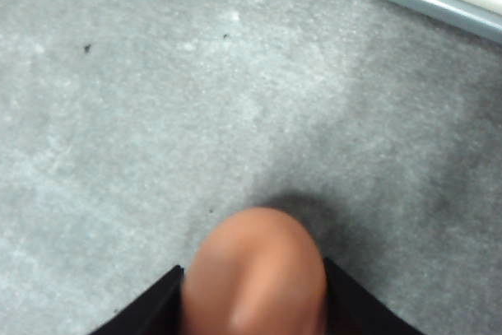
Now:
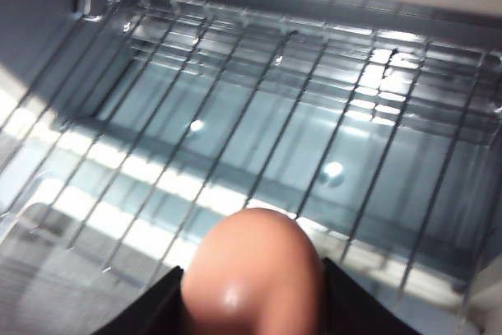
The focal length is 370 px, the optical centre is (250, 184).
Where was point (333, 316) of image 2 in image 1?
on the gripper
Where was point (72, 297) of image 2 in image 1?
[16, 72]
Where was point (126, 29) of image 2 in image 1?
out of view
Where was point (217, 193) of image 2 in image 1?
out of view
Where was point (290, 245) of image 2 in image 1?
moved
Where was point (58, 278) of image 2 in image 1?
out of view
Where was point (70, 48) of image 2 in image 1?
out of view
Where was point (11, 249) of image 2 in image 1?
out of view
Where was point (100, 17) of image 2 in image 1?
out of view
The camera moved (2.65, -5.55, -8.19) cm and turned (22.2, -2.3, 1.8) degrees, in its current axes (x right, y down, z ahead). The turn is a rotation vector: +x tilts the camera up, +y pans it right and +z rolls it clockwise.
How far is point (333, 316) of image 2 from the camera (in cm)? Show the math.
Match in image 1: it moves with the camera, so can't triangulate
Depth by eye ≈ 9.7 cm
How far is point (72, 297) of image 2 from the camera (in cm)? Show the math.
Match in image 1: (16, 72)
Lens distortion: small
Corrected for the turn = (16, 72) rotated by (-22.2, 2.3, -1.8) degrees = (43, 226)
Parallax in y = 226 − 297 = -71 px
Pixels from centre = 226 − 184 = 42 px
Depth = (focal length × move down − pixels from centre × move ahead) ÷ parallax = (370 × (-5.55) − 42 × (-8.19)) ÷ (-71) = (-2053.5 − (-343.98)) ÷ (-71) = -1709.52 ÷ (-71) = 24.1 cm
